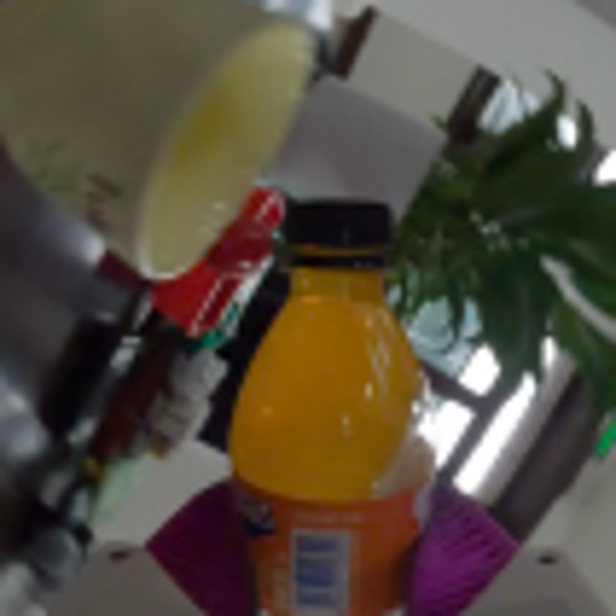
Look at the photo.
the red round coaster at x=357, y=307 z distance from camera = not in the image
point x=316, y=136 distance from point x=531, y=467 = 3.924 m
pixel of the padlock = not in this picture
